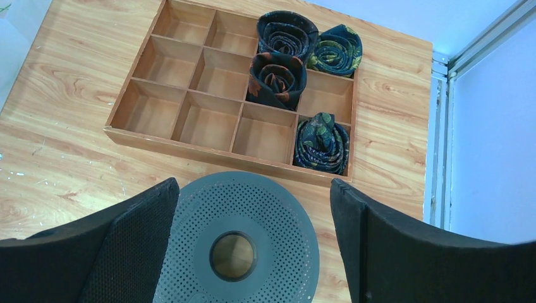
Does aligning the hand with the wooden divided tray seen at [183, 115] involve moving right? Nope
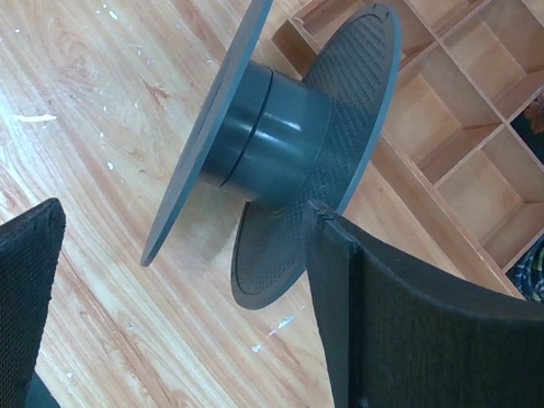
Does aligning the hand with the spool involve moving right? Yep
